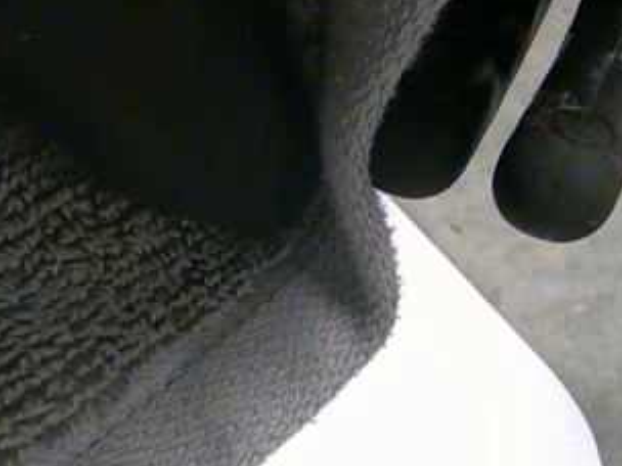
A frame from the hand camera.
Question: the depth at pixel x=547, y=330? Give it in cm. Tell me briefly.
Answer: Pixel x=547, y=330 is at a depth of 55.8 centimetres.

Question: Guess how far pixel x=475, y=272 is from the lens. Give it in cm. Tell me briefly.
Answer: Pixel x=475, y=272 has a depth from the camera of 55.3 centimetres.

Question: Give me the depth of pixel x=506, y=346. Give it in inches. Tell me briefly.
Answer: Pixel x=506, y=346 appears at a camera distance of 20.3 inches.

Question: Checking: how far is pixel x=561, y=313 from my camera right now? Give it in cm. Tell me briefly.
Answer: Seen from the camera, pixel x=561, y=313 lies at a depth of 55.4 centimetres.

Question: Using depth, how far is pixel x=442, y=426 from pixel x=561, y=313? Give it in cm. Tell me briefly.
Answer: From pixel x=442, y=426 to pixel x=561, y=313 it is 24.3 centimetres.

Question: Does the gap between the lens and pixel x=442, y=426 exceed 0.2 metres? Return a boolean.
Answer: true

